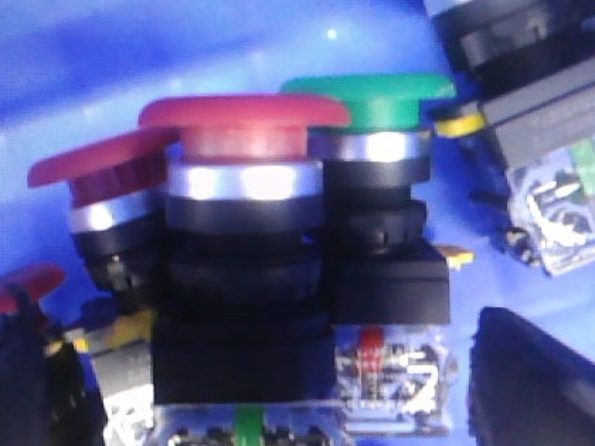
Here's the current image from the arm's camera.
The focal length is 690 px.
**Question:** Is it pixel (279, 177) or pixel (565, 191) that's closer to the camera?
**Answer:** Pixel (279, 177), it seems.

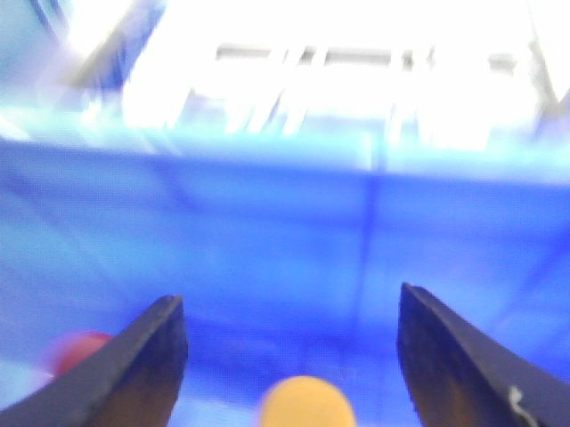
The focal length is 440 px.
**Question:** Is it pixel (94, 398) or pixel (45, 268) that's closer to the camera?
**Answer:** Pixel (94, 398), it seems.

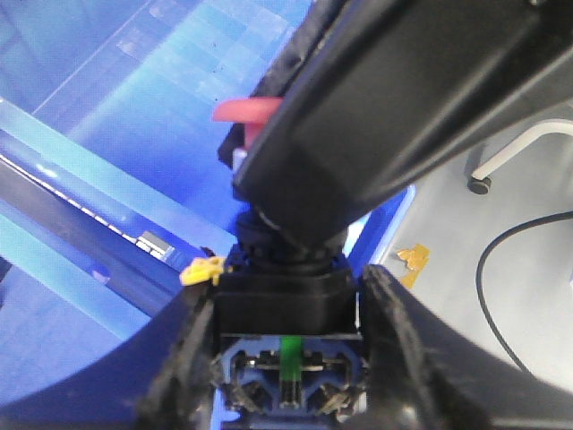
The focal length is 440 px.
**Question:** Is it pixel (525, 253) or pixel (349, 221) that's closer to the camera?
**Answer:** Pixel (349, 221), it seems.

